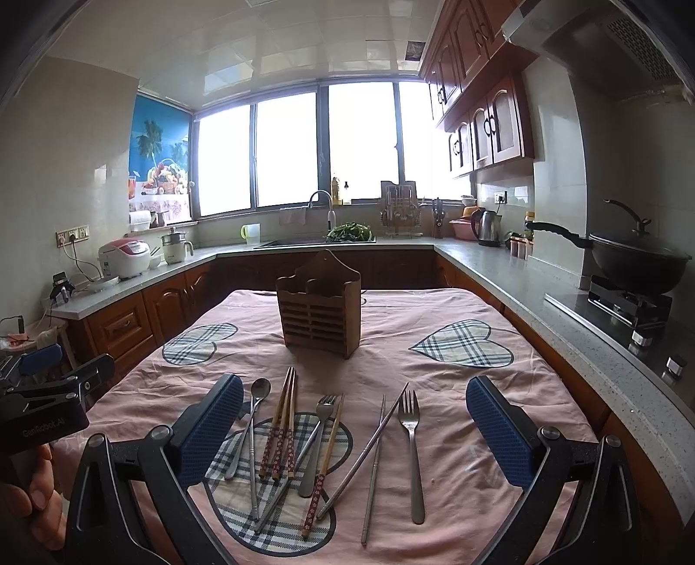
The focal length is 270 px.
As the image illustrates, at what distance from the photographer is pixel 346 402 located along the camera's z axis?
35.8 cm

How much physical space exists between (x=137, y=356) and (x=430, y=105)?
2572mm

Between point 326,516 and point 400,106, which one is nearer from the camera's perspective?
point 326,516

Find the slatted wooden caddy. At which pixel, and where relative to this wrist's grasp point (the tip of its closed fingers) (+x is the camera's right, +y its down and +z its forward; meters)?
(319, 315), offset (-0.061, -0.005, 0.347)

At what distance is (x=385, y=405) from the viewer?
0.35m

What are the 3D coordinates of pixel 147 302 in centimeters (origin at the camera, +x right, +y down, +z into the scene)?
(-100.5, 1.9, 102.1)

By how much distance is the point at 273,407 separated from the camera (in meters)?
0.35

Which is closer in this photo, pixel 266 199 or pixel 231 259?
pixel 231 259

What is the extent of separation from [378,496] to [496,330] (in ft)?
1.45

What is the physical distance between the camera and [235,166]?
7.087ft

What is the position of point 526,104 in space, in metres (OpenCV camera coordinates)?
(0.724, -0.813, 0.715)

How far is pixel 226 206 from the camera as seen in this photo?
2282 mm

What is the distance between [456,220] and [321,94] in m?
1.64

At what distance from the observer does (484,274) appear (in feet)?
2.70

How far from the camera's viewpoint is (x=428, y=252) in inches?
60.24

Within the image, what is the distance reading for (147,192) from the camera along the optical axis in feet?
5.14

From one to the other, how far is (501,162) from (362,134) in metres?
1.41

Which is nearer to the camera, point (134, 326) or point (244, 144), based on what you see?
point (134, 326)
